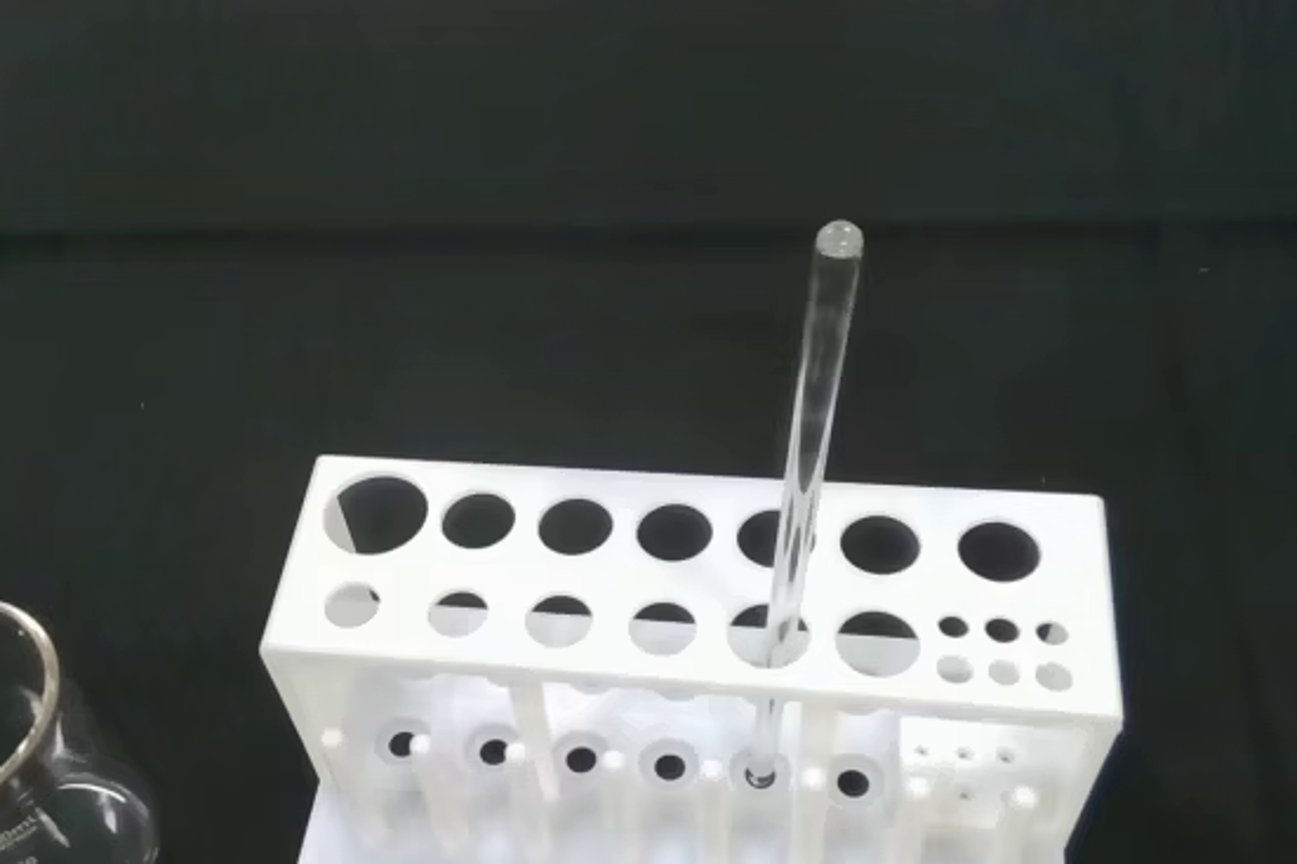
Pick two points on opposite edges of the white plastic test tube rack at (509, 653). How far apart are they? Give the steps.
True span ≈ 22.5 cm
Opposite edges: (279, 686), (1116, 730)
Span in pixels = √((1116 − 279)² + (730 − 686)²) = 838 px
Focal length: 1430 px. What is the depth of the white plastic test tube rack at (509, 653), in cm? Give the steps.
Depth = focal length × true span / span in pixels = 1430 × 22.5 / 838 = 38.4 cm
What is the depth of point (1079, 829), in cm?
43.9
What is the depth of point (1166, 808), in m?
0.44
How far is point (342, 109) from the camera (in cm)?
67.5
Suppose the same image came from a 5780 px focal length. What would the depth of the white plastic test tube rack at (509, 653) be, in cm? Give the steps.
Depth = focal length × true span / span in pixels = 5780 × 22.5 / 838 = 155.2 cm
